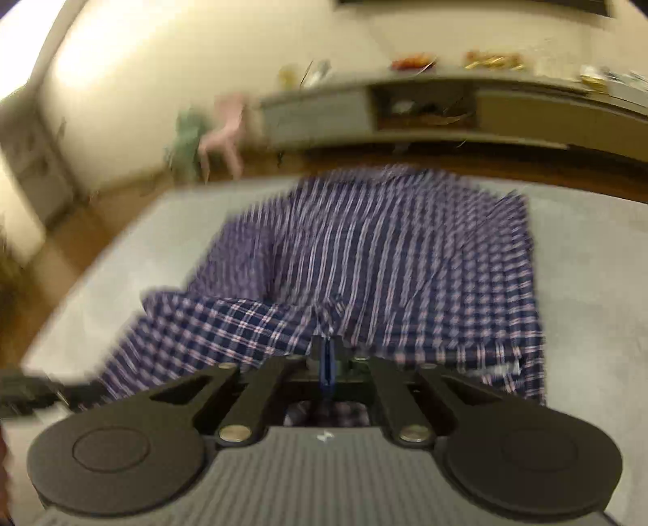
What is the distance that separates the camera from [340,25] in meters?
1.210

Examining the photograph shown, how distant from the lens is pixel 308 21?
48.72 inches

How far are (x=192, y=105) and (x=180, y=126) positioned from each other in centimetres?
19.4

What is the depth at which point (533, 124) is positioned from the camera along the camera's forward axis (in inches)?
36.91

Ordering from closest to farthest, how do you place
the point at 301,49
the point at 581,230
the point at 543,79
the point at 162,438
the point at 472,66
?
1. the point at 162,438
2. the point at 581,230
3. the point at 543,79
4. the point at 472,66
5. the point at 301,49

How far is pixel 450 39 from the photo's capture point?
3.501ft

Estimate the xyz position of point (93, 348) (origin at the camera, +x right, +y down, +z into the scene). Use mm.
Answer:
(-334, 98, 331)

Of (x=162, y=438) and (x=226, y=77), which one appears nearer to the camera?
(x=162, y=438)

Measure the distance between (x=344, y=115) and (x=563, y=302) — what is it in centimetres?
140.9

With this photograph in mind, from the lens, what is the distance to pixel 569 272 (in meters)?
0.217

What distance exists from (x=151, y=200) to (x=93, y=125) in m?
1.833

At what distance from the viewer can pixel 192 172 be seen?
2.045 m

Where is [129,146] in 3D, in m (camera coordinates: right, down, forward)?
(-2.117, -1.434, 2.502)

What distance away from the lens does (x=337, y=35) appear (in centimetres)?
126.5

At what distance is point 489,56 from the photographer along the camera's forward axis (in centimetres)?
102.5

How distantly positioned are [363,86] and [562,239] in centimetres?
127.4

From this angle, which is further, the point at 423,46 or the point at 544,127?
the point at 423,46
